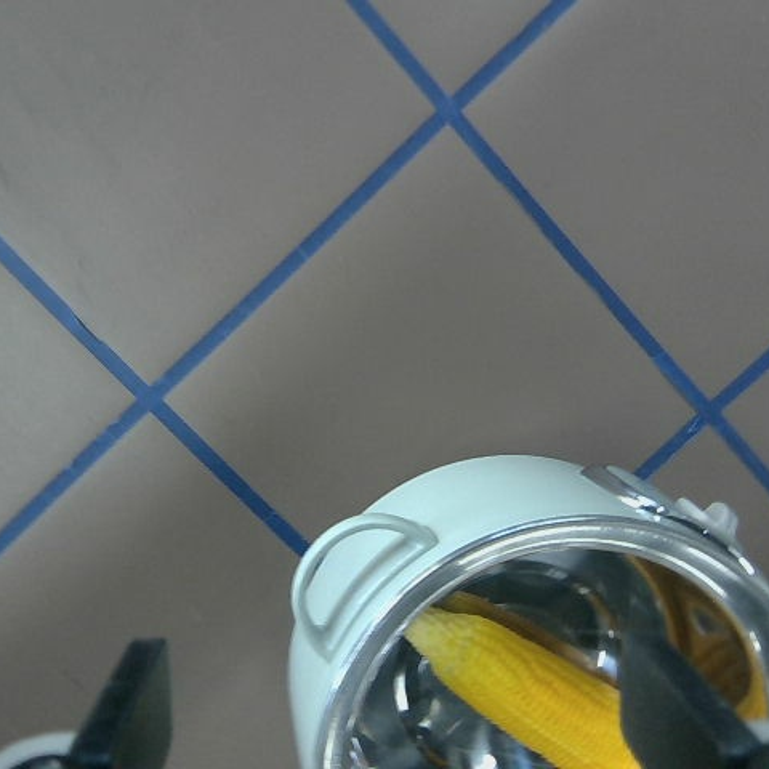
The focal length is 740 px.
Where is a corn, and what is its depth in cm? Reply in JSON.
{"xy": [535, 696], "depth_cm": 36.3}
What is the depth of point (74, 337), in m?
0.417
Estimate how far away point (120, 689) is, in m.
0.125
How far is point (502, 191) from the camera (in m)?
0.430
